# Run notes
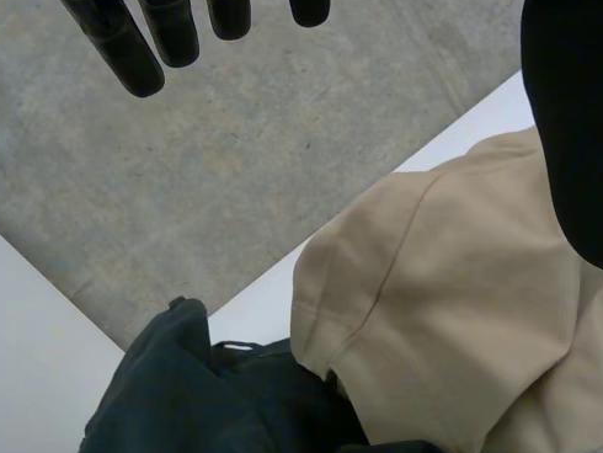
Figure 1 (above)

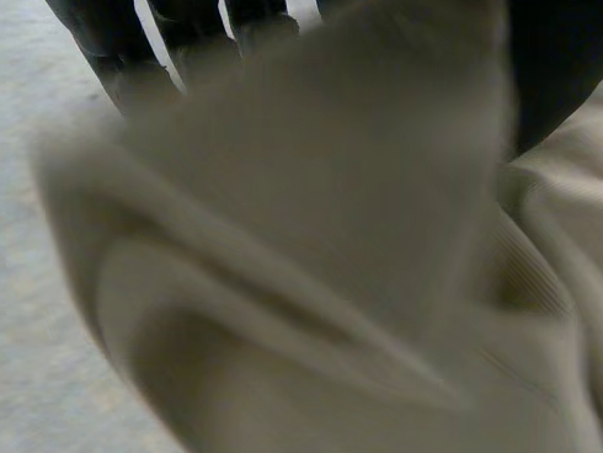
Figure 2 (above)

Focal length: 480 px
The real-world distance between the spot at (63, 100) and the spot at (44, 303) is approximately 24.4cm.
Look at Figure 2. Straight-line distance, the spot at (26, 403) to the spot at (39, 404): 1.4cm.
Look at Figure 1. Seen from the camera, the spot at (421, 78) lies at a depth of 64.8cm.
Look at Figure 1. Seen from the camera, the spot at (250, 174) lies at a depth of 62.8cm.
